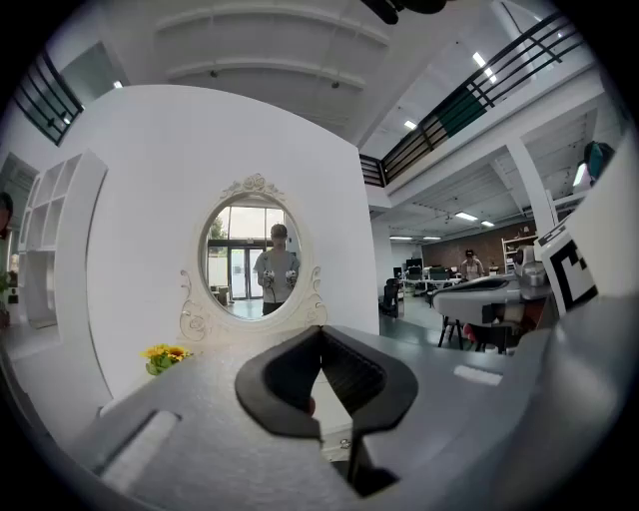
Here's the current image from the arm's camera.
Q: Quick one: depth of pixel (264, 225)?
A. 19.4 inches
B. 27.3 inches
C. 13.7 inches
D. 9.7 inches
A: B
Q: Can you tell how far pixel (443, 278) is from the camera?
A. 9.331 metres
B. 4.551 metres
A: B
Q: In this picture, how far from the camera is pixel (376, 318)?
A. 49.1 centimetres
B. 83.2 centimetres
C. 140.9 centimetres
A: B
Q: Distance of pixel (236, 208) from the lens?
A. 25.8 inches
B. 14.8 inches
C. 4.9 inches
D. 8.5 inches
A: A
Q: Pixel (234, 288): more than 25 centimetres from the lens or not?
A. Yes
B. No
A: A
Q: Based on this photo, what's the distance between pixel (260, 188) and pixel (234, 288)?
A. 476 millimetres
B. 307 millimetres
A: A
